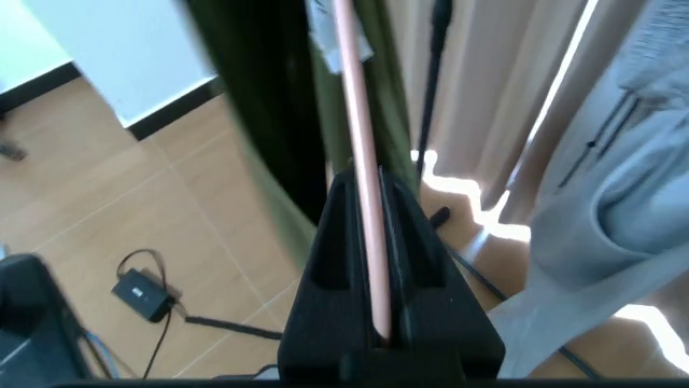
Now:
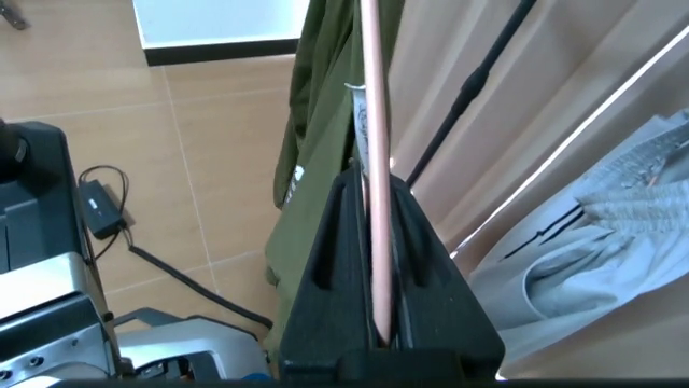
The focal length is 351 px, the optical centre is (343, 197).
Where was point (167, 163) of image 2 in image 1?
[189, 225]
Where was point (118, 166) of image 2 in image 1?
[148, 246]
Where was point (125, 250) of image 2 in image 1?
[183, 324]
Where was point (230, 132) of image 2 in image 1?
[234, 169]
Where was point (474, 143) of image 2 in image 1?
[474, 75]
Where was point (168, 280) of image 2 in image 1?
[233, 336]
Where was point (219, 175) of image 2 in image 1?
[240, 215]
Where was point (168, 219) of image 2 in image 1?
[210, 277]
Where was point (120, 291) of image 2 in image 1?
[191, 366]
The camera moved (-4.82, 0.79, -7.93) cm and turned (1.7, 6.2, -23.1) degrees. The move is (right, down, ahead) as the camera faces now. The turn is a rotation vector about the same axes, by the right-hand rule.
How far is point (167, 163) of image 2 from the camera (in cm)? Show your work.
Match in image 1: (189, 225)
Lens distortion: small
Corrected for the turn = (189, 225) rotated by (-1.7, -6.2, 23.1) degrees = (142, 163)
Parallax in x = 142 − 167 = -25 px
Pixels from centre = 142 − 343 = -201 px
Depth = (focal length × move right − pixels from centre × move ahead) ÷ parallax = (351 × (-4.82) − (-201) × (-7.93)) ÷ (-25) = (-1691.82 − 1593.93) ÷ (-25) = -3285.75 ÷ (-25) = 131.4 cm
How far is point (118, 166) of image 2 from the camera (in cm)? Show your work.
Match in image 1: (148, 246)
Lens distortion: small
Corrected for the turn = (148, 246) rotated by (-1.7, -6.2, 23.1) degrees = (89, 166)
Parallax in x = 89 − 118 = -29 px
Pixels from centre = 89 − 343 = -254 px
Depth = (focal length × move right − pixels from centre × move ahead) ÷ parallax = (351 × (-4.82) − (-254) × (-7.93)) ÷ (-29) = (-1691.82 − 2014.22) ÷ (-29) = -3706.04 ÷ (-29) = 127.8 cm
